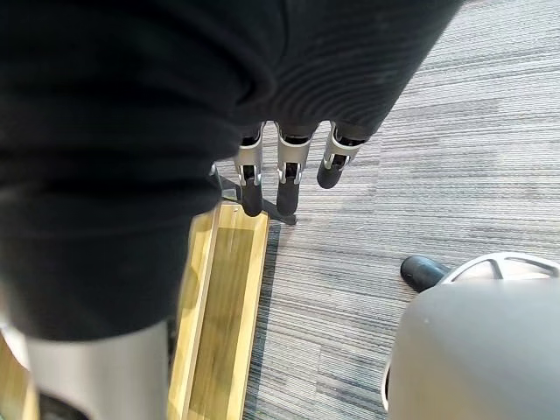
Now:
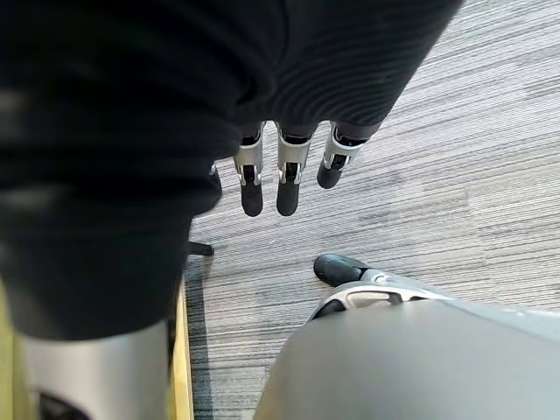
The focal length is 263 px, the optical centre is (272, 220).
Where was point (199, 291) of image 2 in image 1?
[273, 257]
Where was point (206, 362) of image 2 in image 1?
[265, 322]
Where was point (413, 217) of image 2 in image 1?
[540, 243]
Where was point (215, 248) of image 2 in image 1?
[298, 220]
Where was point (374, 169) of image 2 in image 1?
[507, 177]
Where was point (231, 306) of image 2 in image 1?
[301, 279]
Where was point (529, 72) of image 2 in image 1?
out of view
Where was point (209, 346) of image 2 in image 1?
[271, 309]
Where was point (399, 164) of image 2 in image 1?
[541, 178]
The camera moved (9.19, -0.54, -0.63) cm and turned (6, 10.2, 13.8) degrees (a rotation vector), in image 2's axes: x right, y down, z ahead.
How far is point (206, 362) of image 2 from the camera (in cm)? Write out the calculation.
Same point in image 1: (265, 322)
Lens distortion: small
With the camera's turn undone = (265, 322) rotated by (-6, -10.2, -13.8) degrees = (246, 361)
Disparity in x = 246 − 206 = 40 px
Pixels from centre = 246 − 272 = -26 px
Depth = (focal length × move right − pixels from centre × move ahead) / disparity = (263 × 9.19 − (-26) × (-0.63)) / 40 = (2416.97 − 16.38) / 40 = 2400.59 / 40 = 60.0 cm
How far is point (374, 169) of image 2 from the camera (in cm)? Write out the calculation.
Same point in image 1: (507, 177)
Lens distortion: small
With the camera's turn undone = (507, 177) rotated by (-6, -10.2, -13.8) degrees = (420, 166)
Disparity in x = 420 − 374 = 46 px
Pixels from centre = 420 − 272 = 148 px
Depth = (focal length × move right − pixels from centre × move ahead) / disparity = (263 × 9.19 − 148 × (-0.63)) / 46 = (2416.97 − (-93.24)) / 46 = 2510.21 / 46 = 54.6 cm
